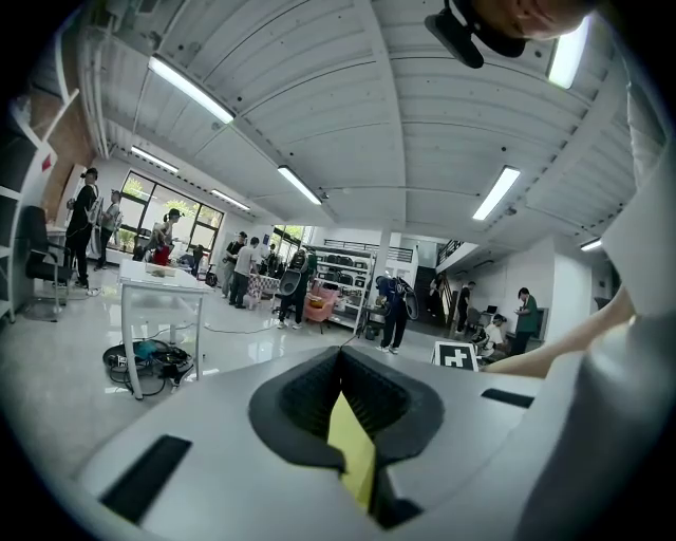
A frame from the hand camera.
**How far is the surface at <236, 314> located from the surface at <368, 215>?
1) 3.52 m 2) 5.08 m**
1

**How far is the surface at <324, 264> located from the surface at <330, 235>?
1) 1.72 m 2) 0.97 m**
1

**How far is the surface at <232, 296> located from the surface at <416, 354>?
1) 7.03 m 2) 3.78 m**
2

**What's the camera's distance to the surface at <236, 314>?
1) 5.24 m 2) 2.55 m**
2

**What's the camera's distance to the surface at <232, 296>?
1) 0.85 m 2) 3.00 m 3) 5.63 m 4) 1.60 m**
2

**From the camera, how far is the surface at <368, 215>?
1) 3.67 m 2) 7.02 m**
1

